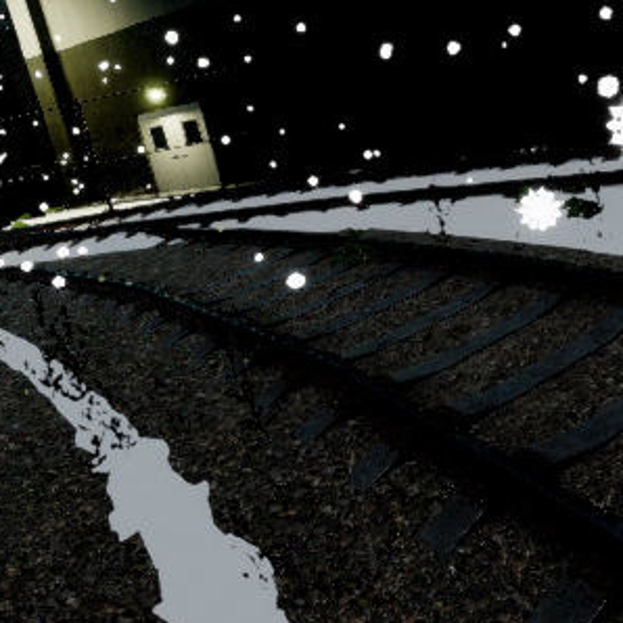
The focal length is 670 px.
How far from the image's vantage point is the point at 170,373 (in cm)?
635

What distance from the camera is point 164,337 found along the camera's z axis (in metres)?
7.25

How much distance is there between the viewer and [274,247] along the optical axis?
9.88 meters

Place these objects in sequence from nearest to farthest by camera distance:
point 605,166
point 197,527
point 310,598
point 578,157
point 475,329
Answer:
point 310,598, point 197,527, point 475,329, point 605,166, point 578,157

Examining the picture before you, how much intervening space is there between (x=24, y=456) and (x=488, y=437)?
353cm

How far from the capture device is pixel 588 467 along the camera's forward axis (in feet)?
10.8

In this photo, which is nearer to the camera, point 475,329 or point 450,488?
point 450,488

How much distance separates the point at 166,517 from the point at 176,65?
17196 mm

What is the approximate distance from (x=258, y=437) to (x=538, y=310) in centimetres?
229

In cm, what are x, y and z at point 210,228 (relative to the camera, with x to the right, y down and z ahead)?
(-159, -141, 1136)

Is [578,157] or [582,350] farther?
[578,157]

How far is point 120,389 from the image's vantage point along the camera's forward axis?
6484 mm

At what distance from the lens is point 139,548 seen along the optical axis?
4130 millimetres

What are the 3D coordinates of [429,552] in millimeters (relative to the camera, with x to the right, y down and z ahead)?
(554, 1059, 3173)

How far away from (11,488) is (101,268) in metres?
6.95

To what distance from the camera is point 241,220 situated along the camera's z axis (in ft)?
39.9

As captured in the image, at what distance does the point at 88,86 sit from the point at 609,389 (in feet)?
71.0

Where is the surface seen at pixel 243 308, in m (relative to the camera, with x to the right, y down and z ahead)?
(-0.66, -0.08, 7.35)

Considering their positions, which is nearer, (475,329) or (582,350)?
(582,350)

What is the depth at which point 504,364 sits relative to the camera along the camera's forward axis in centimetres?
457

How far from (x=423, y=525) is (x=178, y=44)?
59.4 ft

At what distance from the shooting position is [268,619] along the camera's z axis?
3.29 m

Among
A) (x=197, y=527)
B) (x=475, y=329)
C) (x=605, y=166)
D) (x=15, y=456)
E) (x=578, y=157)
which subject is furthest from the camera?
(x=578, y=157)
